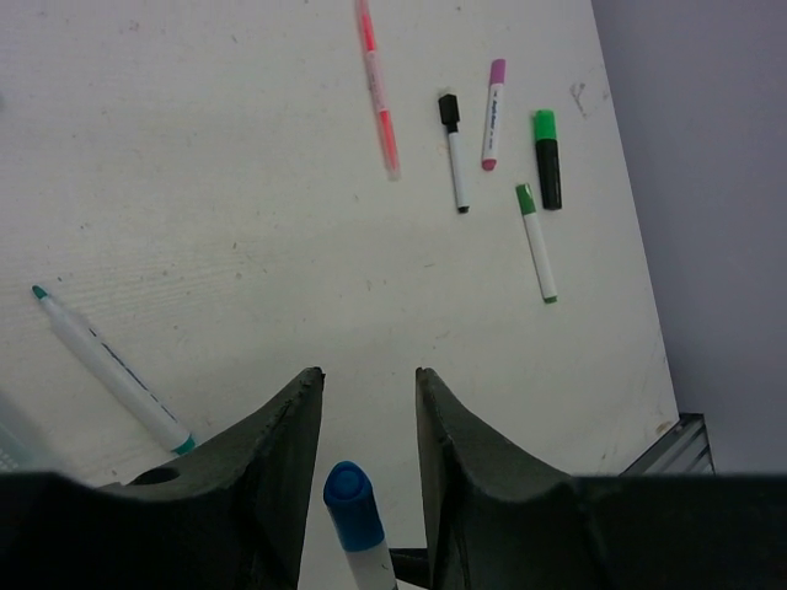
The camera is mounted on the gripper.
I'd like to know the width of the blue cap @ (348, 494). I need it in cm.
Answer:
Something like 1.2 centimeters.
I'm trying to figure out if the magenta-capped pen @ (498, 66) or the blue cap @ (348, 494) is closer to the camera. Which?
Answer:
Should be the blue cap.
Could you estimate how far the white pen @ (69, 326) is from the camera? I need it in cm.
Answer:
It's roughly 22.9 centimeters from the lens.
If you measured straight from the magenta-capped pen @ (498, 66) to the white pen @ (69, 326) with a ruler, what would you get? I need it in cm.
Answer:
Roughly 43.3 centimeters.
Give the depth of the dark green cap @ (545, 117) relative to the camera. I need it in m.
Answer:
Estimated at 0.505 meters.
